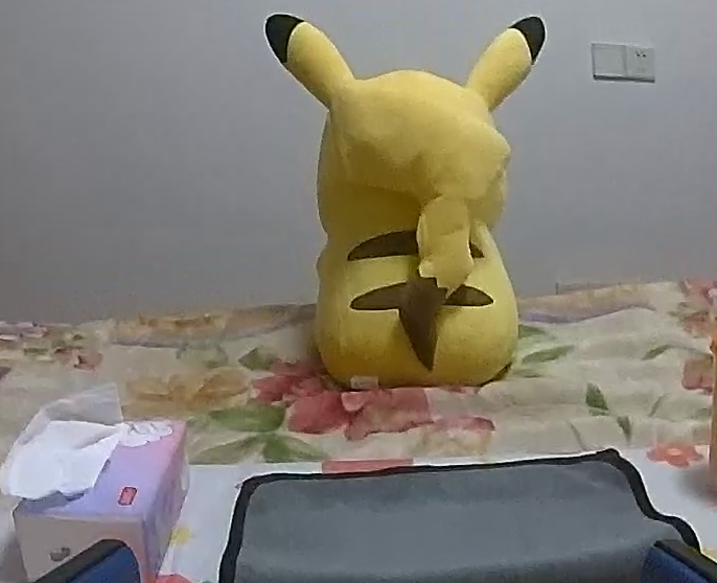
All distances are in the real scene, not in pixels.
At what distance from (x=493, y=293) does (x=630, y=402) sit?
0.643 feet

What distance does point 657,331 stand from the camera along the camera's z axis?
101.0 centimetres

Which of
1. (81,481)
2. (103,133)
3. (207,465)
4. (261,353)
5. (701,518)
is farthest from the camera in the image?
(103,133)

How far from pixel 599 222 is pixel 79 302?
130.7 centimetres

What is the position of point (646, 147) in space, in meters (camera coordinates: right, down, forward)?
(0.716, -0.372, 1.844)

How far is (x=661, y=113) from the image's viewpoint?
1.823 m

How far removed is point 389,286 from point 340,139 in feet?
0.543

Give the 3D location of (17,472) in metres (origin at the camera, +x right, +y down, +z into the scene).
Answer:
(-0.222, 0.113, 0.460)

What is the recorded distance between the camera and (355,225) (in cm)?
87.6

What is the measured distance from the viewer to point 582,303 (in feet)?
3.653

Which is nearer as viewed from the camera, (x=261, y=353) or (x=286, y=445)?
(x=286, y=445)

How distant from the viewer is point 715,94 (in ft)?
5.952

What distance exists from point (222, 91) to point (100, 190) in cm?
37.3

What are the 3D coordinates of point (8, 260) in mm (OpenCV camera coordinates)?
(-876, -92, 1815)

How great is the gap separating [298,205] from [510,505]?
4.498 ft

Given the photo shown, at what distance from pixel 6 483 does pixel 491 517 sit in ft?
1.068

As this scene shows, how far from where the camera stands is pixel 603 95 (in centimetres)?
181.0

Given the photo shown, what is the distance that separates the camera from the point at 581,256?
6.240ft

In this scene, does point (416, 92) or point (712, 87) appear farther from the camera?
point (712, 87)

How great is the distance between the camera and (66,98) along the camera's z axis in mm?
1737

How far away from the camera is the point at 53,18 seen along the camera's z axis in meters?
1.689

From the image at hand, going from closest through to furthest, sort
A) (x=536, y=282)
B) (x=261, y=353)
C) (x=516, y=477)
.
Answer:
1. (x=516, y=477)
2. (x=261, y=353)
3. (x=536, y=282)

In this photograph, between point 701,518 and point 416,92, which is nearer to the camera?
point 701,518
